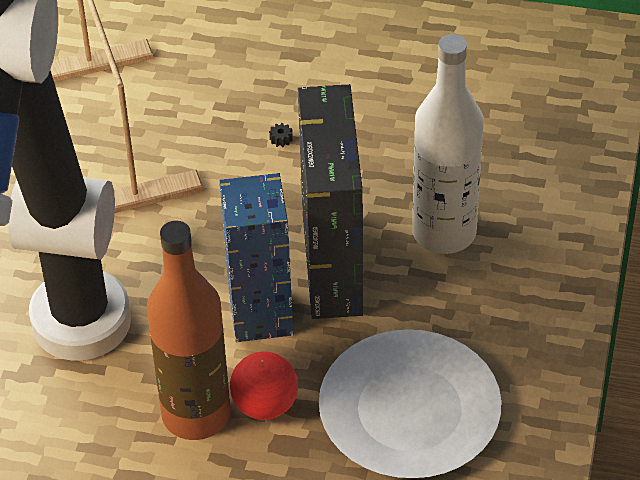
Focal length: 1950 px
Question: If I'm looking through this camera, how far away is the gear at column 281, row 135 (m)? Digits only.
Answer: 2.38

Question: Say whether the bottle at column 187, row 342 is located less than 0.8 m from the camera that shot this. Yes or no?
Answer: no

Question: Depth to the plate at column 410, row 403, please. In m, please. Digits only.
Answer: 2.13

